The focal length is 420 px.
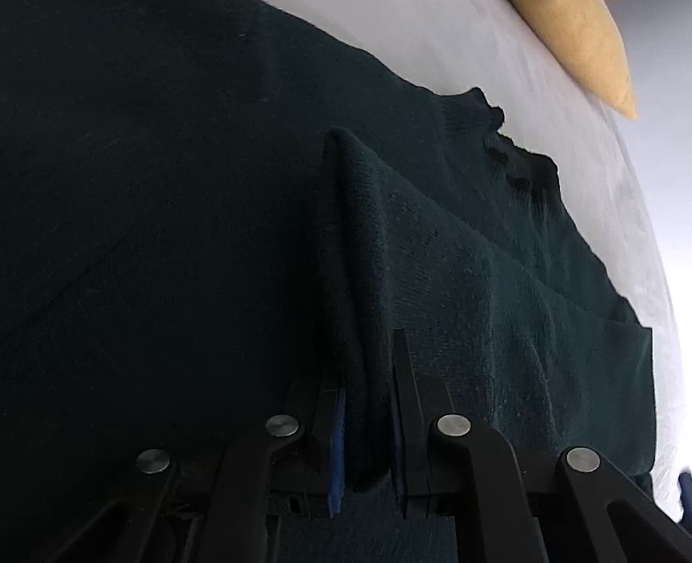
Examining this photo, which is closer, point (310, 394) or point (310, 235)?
point (310, 394)

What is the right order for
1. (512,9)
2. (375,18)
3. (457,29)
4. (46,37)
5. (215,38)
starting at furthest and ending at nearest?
1. (512,9)
2. (457,29)
3. (375,18)
4. (215,38)
5. (46,37)

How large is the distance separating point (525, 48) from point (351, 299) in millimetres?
535

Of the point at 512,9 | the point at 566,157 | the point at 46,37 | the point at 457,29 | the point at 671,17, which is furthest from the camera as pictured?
the point at 671,17

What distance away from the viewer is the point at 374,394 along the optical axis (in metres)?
0.115

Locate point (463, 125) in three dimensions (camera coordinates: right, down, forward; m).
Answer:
(0.072, -0.095, 0.240)

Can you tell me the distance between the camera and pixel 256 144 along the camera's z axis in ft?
0.425

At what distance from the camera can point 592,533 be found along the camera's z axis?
53 mm

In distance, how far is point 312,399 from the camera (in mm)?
101

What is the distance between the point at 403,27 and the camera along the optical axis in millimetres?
244

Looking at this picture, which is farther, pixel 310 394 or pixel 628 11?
pixel 628 11

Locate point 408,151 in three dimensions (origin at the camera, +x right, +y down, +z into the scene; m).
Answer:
(0.030, -0.061, 0.193)

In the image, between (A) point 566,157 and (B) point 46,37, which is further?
(A) point 566,157

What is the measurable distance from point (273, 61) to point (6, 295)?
125 mm

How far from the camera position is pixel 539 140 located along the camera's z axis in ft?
1.183

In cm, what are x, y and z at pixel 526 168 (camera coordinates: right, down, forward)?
(13.6, -8.3, 29.0)

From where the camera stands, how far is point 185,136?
0.115m

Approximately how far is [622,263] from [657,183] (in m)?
1.595

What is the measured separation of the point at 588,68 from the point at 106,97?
0.776m

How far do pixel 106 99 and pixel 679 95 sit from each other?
7.775 feet

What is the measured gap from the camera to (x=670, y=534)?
0.151 feet

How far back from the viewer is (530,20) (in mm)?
537

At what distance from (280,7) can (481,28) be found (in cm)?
29.6
